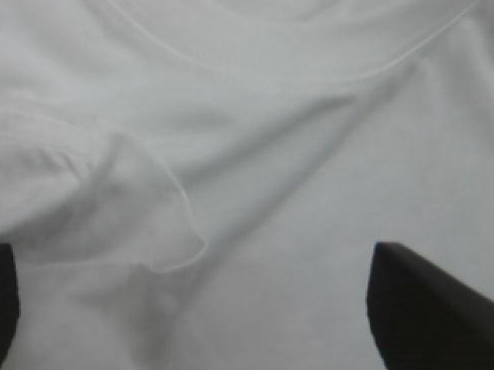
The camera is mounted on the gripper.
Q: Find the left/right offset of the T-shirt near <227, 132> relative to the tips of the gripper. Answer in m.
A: right by 0.011 m
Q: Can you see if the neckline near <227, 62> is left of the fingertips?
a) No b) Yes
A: a
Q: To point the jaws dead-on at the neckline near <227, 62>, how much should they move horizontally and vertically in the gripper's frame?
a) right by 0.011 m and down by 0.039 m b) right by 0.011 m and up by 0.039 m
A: b
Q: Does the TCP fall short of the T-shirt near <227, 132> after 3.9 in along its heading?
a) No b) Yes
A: a
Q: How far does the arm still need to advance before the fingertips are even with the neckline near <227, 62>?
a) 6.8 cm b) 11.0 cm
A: a
